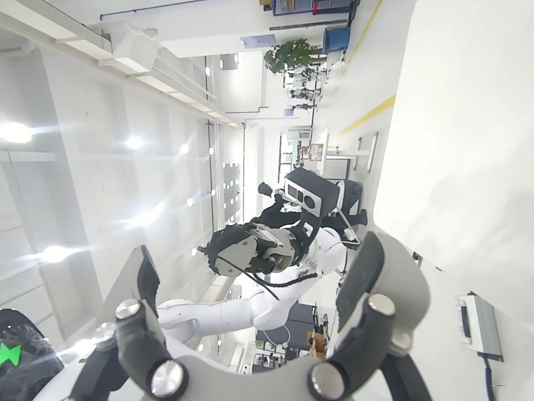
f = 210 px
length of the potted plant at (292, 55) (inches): 41
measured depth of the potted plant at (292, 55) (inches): 180
